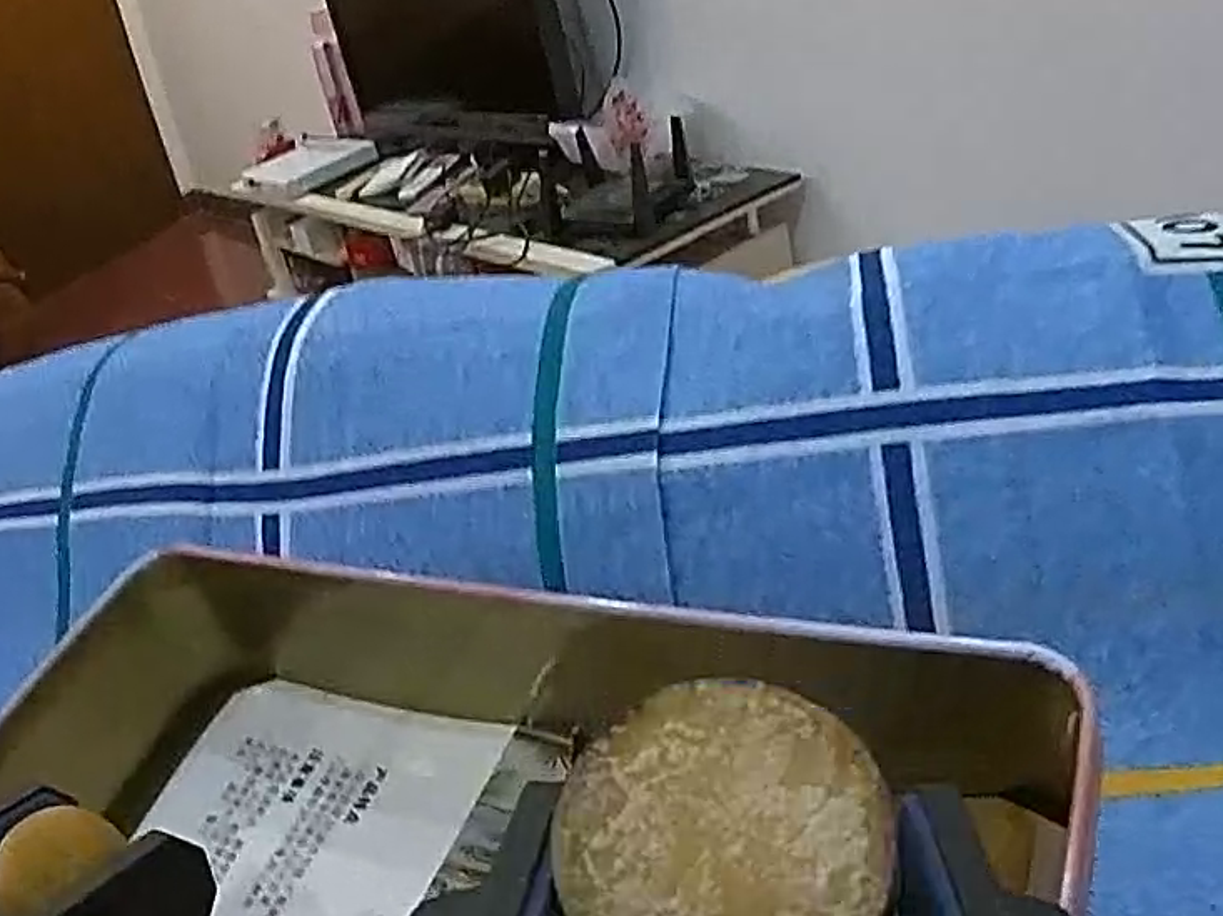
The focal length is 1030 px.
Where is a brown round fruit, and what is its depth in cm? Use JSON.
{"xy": [724, 833], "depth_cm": 10.0}
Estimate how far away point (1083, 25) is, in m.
1.030
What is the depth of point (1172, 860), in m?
0.165
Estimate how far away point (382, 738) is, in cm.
21.4
